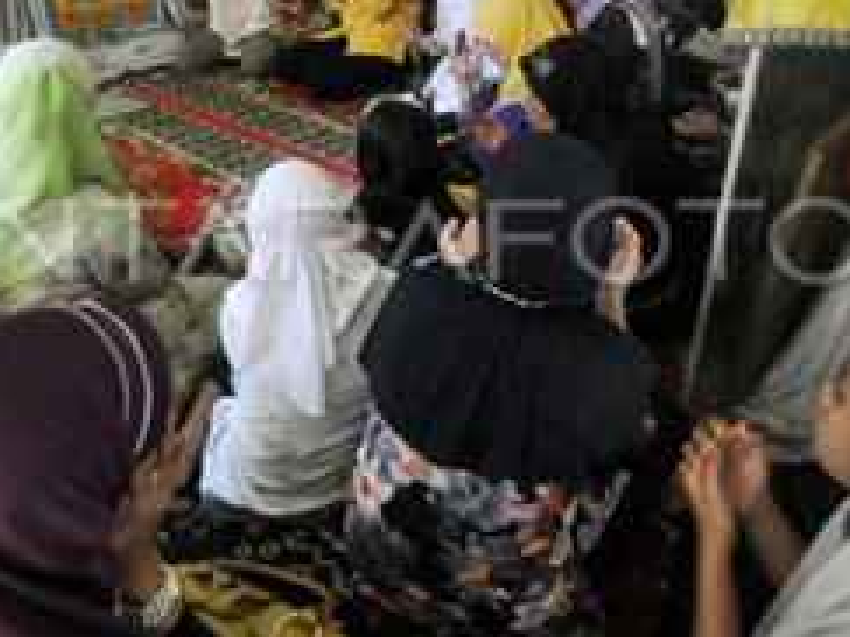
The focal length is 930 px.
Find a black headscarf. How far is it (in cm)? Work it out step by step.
Position in the image: (515, 334)
Edges: (487, 477), (557, 134)
Apparent size = √((557 - 487)² + (477 - 134)²) = 350 px
Physical size ≈ 46.7 cm
Distance from the camera = focal length × physical size / apparent size = 930 × 46.7 / 350 = 124.1 cm
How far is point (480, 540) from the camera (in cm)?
128.3
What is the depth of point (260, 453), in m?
1.554
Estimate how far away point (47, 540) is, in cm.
82.5
